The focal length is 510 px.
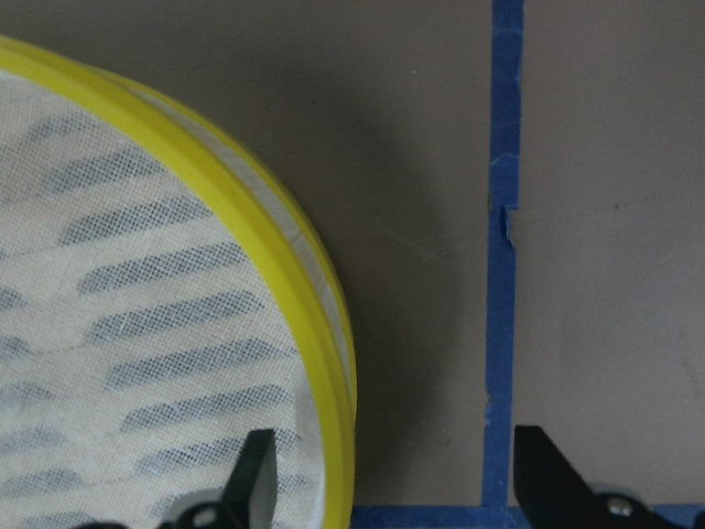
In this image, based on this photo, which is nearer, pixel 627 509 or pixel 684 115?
pixel 627 509

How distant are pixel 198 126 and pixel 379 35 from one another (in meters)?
0.065

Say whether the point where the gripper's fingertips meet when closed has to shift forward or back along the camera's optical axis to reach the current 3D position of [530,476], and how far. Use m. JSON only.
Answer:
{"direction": "back", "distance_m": 0.025}

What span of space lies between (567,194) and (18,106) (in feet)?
0.560

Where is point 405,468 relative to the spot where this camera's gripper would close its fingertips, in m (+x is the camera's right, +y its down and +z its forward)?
(0.007, 0.018, 0.031)

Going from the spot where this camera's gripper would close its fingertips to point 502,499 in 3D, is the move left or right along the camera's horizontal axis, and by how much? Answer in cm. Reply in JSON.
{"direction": "right", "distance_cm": 4.4}

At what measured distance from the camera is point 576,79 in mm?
166

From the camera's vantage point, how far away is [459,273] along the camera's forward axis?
0.584 feet

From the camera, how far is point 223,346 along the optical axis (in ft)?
0.522

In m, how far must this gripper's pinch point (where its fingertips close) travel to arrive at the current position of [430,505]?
0.050

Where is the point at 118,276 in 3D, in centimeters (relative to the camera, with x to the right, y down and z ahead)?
(-7.2, 0.3, 15.7)

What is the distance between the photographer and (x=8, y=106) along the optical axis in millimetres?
144

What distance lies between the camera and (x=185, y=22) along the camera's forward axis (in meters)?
0.165

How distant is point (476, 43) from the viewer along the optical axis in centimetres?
16.4

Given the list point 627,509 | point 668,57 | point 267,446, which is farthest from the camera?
point 668,57

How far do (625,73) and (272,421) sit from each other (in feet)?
0.522

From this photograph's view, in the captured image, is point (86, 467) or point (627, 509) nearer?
point (627, 509)

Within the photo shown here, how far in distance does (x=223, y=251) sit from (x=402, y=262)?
61mm

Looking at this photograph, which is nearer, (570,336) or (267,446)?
(267,446)

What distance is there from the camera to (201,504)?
108mm

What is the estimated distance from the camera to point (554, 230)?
17.5cm

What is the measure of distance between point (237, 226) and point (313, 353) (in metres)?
0.035

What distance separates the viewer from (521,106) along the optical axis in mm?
168

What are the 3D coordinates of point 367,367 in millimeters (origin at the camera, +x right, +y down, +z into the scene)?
(5, 36, 184)

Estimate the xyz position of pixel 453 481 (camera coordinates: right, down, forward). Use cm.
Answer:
(3.7, 8.1, 19.2)

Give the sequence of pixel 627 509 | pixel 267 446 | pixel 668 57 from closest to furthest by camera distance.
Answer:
pixel 627 509
pixel 267 446
pixel 668 57

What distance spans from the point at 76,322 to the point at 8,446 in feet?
0.168
